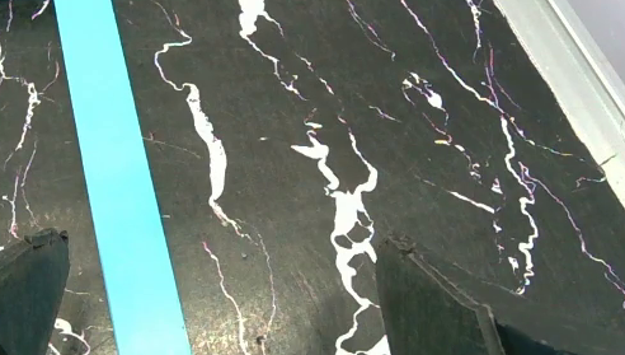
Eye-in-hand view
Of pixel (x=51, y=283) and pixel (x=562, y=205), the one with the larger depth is pixel (x=562, y=205).
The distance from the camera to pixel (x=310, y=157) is 20.6 centimetres.
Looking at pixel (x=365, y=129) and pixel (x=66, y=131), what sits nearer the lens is pixel (x=66, y=131).
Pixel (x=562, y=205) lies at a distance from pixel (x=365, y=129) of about 8.0 centimetres.
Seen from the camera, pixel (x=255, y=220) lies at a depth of 19.0 centimetres.
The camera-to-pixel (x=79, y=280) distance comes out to 16.8 centimetres.
